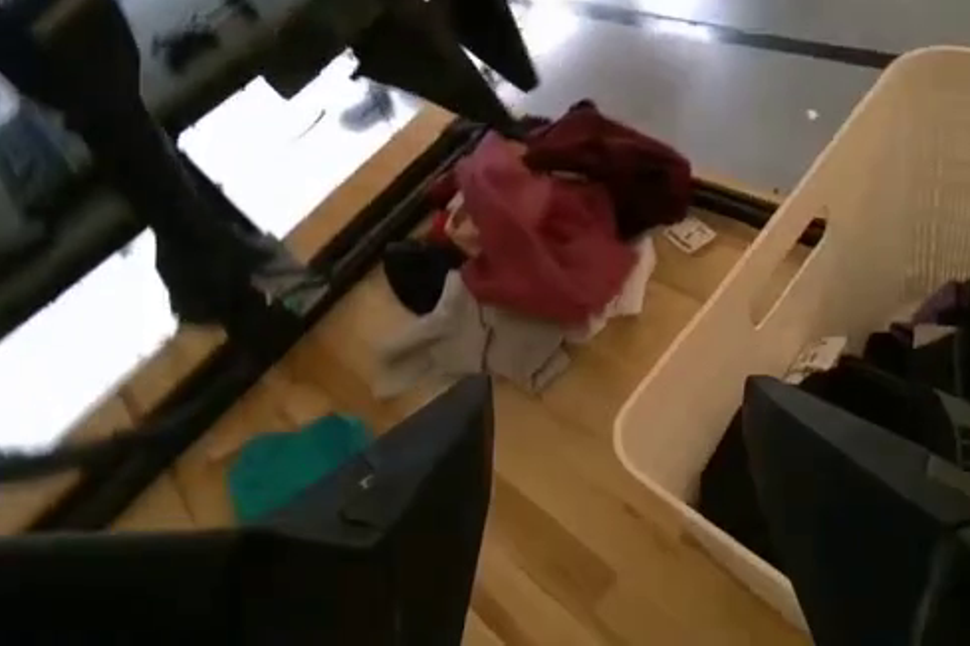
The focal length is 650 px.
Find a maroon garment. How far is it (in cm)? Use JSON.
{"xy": [592, 147], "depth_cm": 61.6}
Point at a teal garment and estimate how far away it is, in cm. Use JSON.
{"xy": [284, 460], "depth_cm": 61.2}
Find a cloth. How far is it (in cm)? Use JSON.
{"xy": [473, 337], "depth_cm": 60.6}
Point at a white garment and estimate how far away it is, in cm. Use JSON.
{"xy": [627, 302], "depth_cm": 58.7}
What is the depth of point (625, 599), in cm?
44.9
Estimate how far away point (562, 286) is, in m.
0.542
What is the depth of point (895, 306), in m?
0.498
